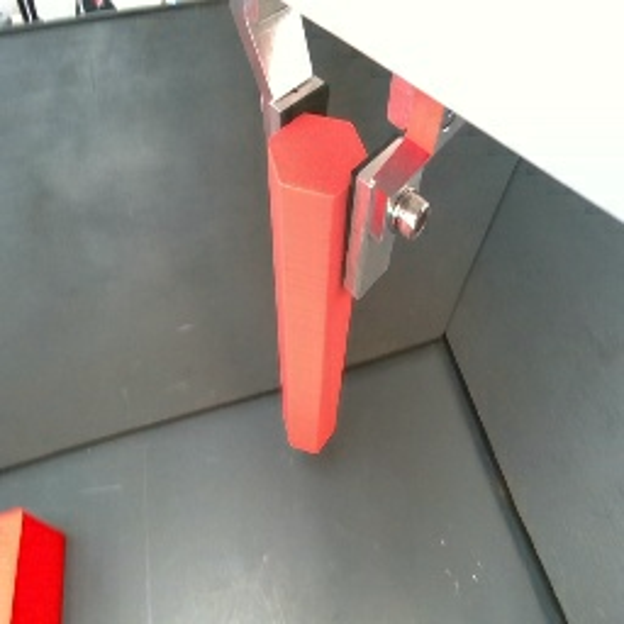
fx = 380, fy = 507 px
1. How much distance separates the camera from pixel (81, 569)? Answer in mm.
Approximately 250mm
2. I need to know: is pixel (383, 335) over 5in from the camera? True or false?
True
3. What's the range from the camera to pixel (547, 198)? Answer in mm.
Approximately 284mm
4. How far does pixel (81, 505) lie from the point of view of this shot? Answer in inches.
Approximately 10.5in
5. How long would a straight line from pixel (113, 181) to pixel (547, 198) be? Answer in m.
Approximately 0.312m
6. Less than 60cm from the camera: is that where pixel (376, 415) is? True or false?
True
